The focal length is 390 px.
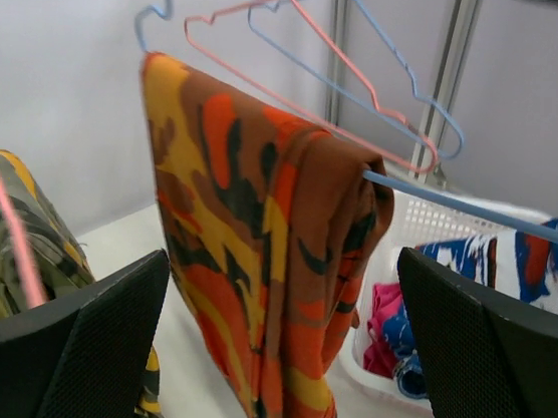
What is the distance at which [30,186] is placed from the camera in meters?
0.369

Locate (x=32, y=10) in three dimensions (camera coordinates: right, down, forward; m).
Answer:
(-0.334, -0.270, 0.536)

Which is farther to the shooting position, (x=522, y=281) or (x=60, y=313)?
(x=522, y=281)

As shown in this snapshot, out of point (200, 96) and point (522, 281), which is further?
point (522, 281)

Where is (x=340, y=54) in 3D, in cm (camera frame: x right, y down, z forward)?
(14.4, -36.0, 91.3)

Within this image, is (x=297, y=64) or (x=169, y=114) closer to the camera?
(x=169, y=114)

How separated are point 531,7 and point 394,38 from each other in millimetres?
263

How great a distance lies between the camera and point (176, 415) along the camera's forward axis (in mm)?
457

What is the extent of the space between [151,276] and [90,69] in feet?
1.963

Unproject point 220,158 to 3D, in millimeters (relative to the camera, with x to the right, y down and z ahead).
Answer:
(-36, -31, 244)

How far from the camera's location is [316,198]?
0.182 metres

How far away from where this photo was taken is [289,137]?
0.619ft

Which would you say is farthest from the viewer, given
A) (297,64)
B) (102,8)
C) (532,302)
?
(297,64)

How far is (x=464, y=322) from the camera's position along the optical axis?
9.4 cm

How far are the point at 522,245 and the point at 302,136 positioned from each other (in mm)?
410

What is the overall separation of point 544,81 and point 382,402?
22.04 inches

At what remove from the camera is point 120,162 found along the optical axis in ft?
2.370

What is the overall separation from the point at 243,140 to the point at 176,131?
0.089m

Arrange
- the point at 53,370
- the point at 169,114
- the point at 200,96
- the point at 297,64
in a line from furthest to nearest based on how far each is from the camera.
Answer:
the point at 297,64
the point at 169,114
the point at 200,96
the point at 53,370

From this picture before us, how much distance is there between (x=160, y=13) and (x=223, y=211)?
19.86 inches

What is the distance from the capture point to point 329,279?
0.648 feet

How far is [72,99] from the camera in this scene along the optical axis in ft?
2.032

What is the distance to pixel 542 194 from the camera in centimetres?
69.8
